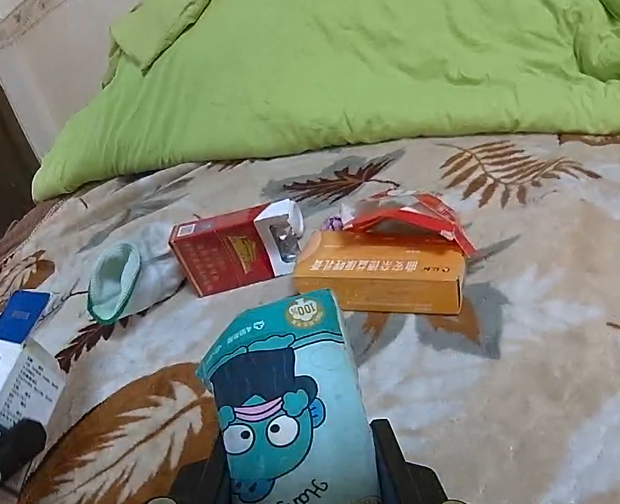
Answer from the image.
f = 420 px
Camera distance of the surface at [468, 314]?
21.8 cm or so.
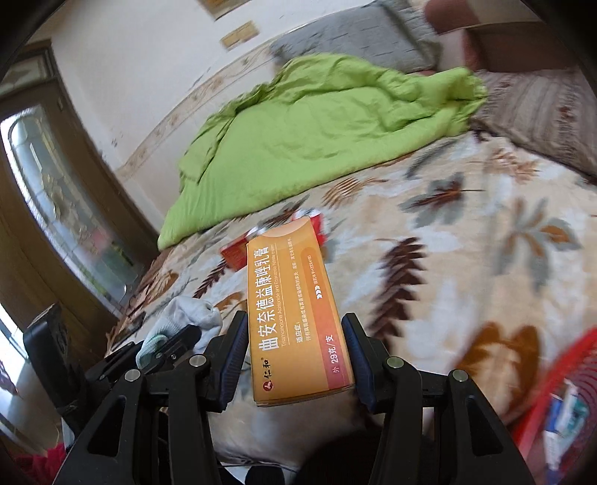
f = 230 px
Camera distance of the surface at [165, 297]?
53.3 cm or so.
